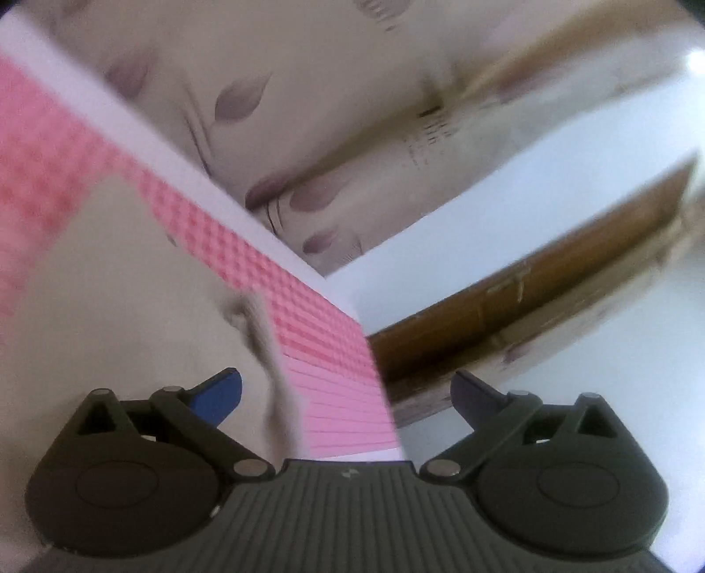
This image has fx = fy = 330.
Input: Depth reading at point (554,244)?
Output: 85.1 centimetres
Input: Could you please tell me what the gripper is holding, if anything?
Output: The gripper's jaws are open and don't appear to be holding anything.
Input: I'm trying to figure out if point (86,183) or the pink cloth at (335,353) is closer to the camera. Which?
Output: point (86,183)
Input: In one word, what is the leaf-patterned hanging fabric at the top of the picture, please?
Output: Curtain
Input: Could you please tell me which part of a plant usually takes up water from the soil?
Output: The roots
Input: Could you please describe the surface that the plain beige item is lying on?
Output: A pink and white checked cloth
